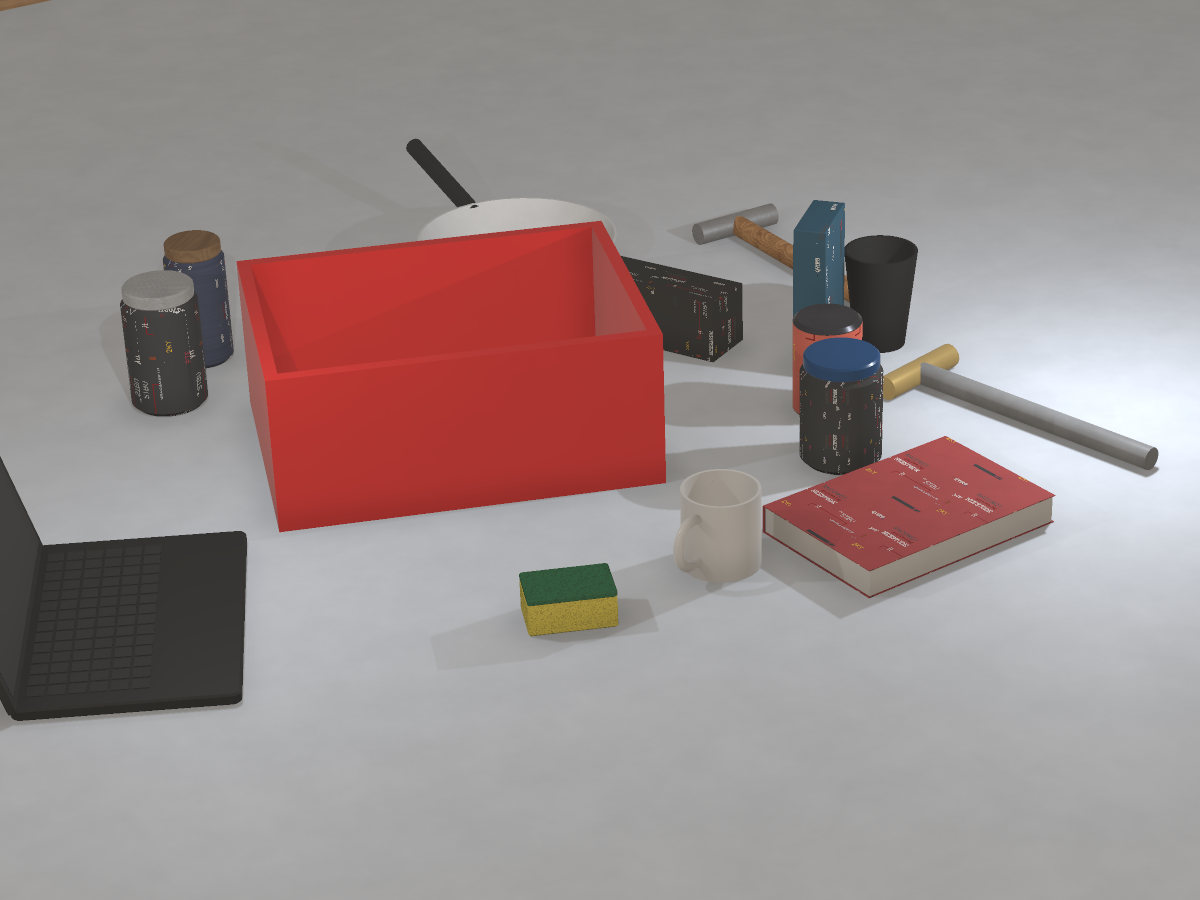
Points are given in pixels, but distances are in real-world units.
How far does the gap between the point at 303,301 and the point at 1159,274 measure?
3.351 ft

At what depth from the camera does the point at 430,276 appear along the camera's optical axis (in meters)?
3.059

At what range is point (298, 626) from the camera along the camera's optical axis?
267.4 cm

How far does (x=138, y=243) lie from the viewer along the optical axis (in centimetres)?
349.9

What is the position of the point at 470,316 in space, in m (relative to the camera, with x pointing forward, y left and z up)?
(3.091, 0.142, 0.146)

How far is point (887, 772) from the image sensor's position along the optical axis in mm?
2429

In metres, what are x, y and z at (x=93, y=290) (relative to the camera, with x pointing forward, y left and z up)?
(3.377, 0.607, 0.191)

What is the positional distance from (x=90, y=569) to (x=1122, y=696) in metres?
1.000

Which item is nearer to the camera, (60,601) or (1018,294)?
(60,601)

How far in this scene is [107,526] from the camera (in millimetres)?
2859

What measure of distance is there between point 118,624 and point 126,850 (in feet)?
1.150

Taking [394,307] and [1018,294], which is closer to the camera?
[394,307]

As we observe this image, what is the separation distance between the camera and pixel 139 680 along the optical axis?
257.4cm

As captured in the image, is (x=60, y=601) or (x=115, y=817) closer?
(x=115, y=817)

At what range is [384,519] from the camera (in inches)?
112.38

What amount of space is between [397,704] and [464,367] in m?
0.402

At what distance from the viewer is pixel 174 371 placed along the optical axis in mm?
3045
